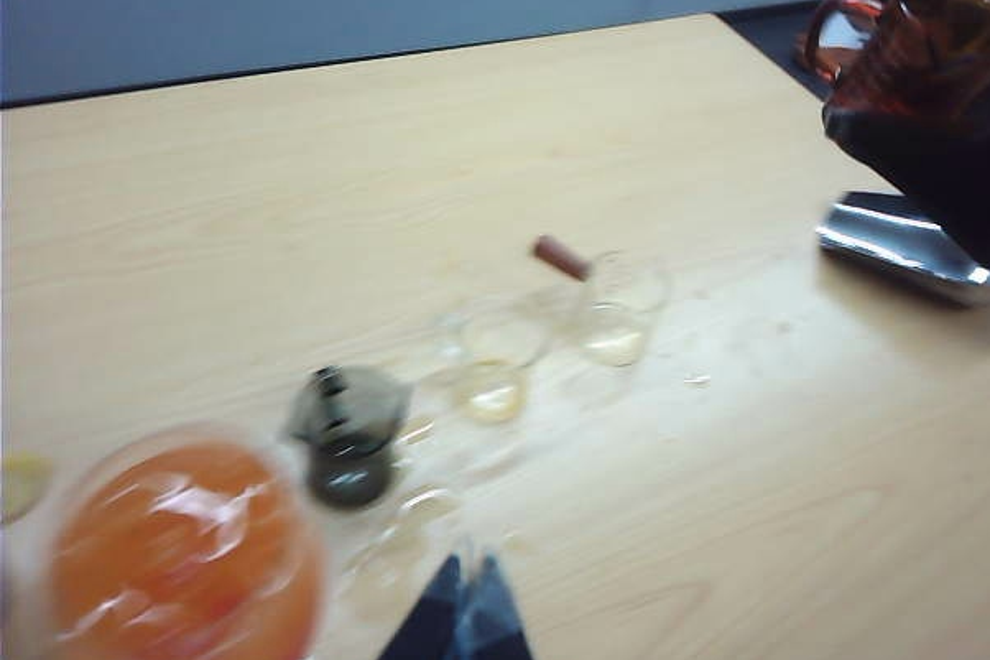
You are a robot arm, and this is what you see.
**Question:** Estimate how much forward motion is left before the fingertips come level with the cup near (921, 43).
a: 4 inches
b: 13 inches
c: 6 inches
d: 9 inches
**Answer:** d

**Question:** Is the target, the cup near (921, 43), left or right of where the fingers are?
a: right
b: left
**Answer:** a

**Question:** What is the forward (approach-axis) distance from the jaw tips to the goblet near (173, 567)?
a: 3 inches
b: 2 inches
**Answer:** a

**Question:** How far must the arm move sideways so the gripper is aligned with the goblet near (173, 567)?
a: left by 4 inches
b: right by 4 inches
**Answer:** a

**Question:** From the wrist camera's point of view, how high or low is the cup near (921, 43) relative to the gripper's aim?
a: up by 1 inch
b: down by 1 inch
**Answer:** a

